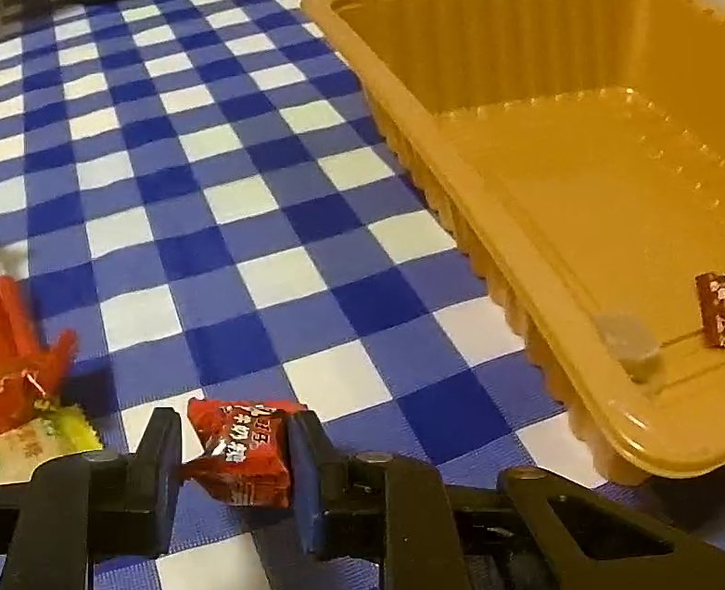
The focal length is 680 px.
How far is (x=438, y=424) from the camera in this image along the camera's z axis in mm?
208

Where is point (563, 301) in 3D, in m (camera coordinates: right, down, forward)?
(0.046, 0.002, 0.154)

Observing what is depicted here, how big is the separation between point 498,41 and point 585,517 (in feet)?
0.980

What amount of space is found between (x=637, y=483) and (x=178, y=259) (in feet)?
0.615

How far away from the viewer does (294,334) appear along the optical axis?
237 millimetres

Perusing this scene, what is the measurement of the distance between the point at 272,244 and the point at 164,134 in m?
0.115

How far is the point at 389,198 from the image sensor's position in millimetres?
295

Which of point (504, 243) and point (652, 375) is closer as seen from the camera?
point (504, 243)

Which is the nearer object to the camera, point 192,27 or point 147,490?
point 147,490

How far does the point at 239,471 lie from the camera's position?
128 millimetres

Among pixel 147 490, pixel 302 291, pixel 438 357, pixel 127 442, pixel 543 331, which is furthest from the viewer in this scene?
pixel 302 291

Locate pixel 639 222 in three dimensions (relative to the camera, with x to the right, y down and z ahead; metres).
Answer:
(0.119, -0.029, 0.279)

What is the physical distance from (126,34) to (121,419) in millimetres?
344

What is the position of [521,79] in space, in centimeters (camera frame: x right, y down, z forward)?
(8.7, -11.1, 34.9)

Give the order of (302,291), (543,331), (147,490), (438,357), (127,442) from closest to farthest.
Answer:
(147,490) < (543,331) < (127,442) < (438,357) < (302,291)

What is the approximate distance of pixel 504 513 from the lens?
8.9cm

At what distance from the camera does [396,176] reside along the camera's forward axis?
30.6cm

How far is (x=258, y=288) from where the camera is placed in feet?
0.836

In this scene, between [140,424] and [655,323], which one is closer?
[140,424]

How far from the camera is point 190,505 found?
0.187m

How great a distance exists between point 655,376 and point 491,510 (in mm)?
151

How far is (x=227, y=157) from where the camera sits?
0.323 m

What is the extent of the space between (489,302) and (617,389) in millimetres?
111
